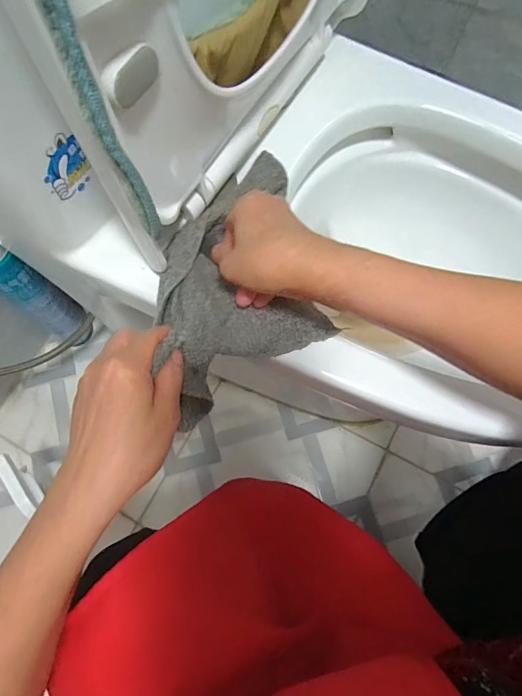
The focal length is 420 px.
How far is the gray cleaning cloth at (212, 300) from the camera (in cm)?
35.6
